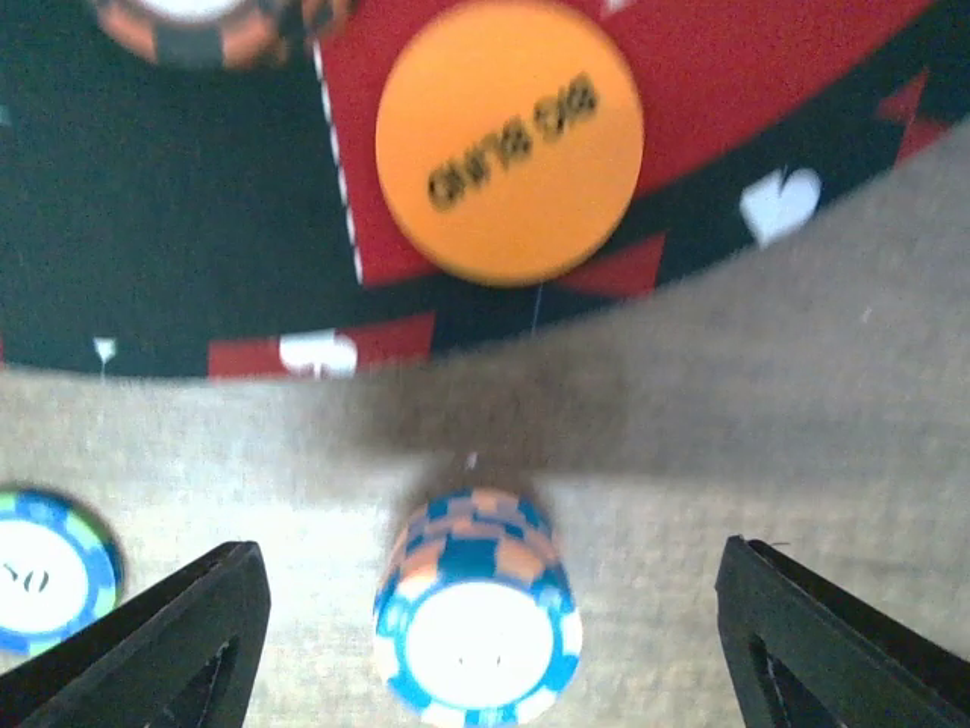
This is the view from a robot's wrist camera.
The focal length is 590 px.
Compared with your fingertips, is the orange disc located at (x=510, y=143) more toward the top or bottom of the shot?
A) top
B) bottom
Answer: A
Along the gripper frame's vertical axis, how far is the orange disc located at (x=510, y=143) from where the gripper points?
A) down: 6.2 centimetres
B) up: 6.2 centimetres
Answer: B
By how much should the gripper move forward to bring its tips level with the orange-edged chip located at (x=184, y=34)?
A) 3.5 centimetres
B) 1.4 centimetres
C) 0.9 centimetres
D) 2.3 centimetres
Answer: A
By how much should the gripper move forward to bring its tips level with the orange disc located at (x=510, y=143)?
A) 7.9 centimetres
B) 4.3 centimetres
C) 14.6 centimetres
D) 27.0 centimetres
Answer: B
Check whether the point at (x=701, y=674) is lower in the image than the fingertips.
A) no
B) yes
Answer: B
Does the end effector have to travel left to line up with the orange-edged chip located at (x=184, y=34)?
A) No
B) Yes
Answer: B
